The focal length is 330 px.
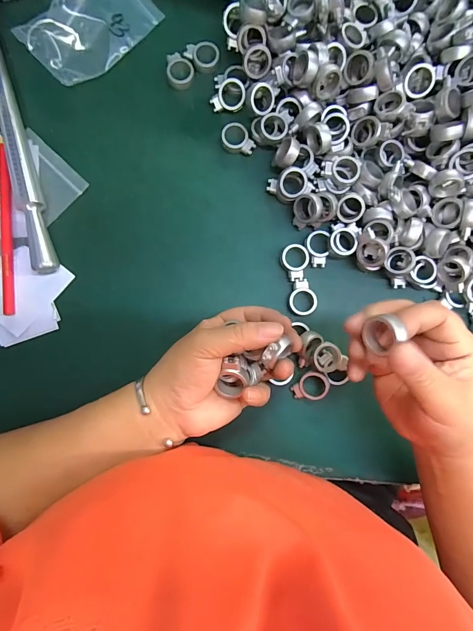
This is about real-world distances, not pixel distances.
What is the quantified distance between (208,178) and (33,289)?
193 millimetres

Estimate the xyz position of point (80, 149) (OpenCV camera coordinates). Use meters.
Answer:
(-0.149, -0.159, 0.320)

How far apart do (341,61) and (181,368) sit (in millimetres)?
309

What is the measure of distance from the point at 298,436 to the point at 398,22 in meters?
0.393

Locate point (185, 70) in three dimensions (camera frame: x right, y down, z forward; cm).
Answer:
(-4.9, -23.6, 32.3)

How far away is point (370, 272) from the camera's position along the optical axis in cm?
32.5

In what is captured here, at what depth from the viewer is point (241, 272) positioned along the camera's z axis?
0.327m

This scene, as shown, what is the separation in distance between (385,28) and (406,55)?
0.031 metres

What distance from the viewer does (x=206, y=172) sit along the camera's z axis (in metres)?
0.325

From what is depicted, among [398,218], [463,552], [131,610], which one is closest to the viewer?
[131,610]

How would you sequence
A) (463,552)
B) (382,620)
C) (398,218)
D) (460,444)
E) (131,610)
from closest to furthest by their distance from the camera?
(131,610) → (382,620) → (460,444) → (463,552) → (398,218)

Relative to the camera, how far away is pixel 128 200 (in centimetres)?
31.9

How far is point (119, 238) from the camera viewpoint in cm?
31.6

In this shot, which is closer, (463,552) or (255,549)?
(255,549)

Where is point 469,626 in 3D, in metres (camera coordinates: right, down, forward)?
(0.120, 0.161, 0.173)

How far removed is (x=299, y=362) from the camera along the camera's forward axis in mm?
307

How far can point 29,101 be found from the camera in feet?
1.039

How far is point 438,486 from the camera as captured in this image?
0.250 meters

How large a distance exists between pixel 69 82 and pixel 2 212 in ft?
0.454

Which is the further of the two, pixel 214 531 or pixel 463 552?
pixel 463 552

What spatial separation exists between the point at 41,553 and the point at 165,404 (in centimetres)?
10.4

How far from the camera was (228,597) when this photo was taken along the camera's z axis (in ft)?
0.472

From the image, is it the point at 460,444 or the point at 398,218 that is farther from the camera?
the point at 398,218
